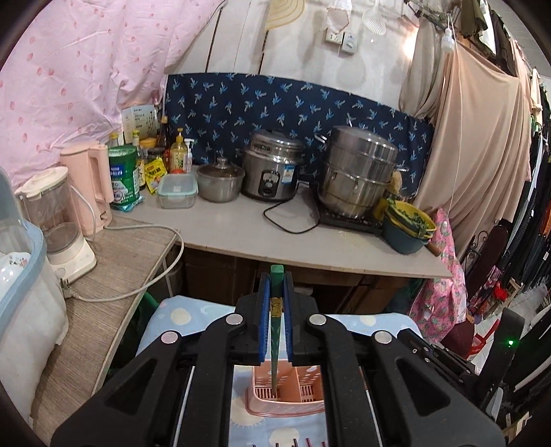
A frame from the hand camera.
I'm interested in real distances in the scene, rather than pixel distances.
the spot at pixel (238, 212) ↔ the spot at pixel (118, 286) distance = 49.1 cm
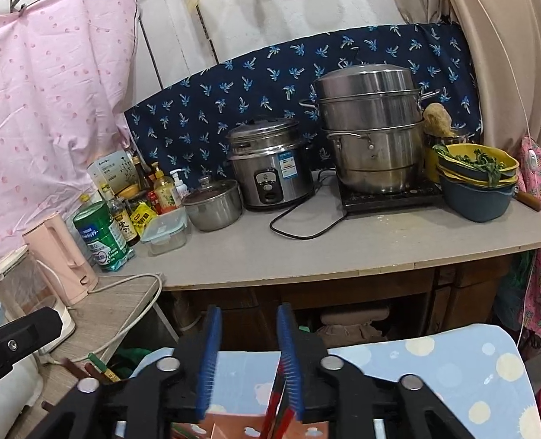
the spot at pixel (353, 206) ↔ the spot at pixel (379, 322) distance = 61.7 cm
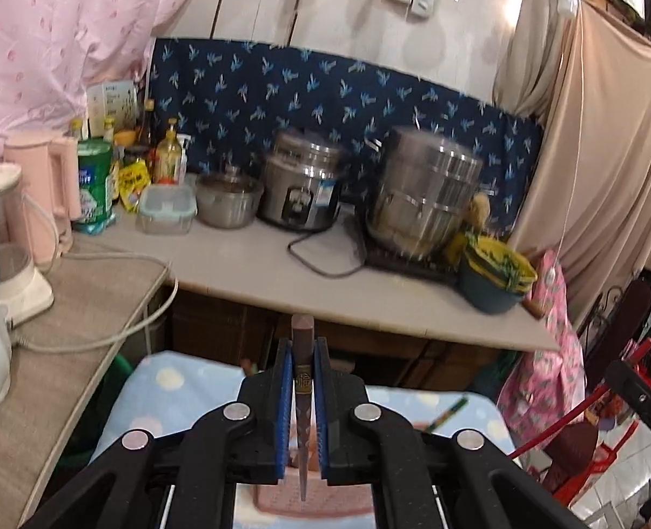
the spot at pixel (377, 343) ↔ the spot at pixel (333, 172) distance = 47.9 cm
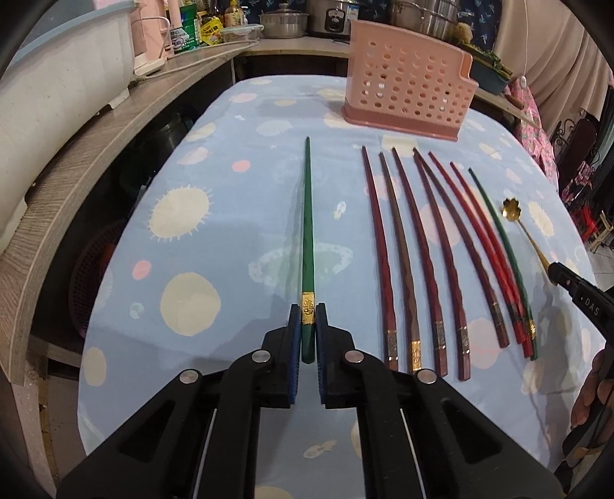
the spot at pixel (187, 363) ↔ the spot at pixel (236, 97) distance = 39.9 cm
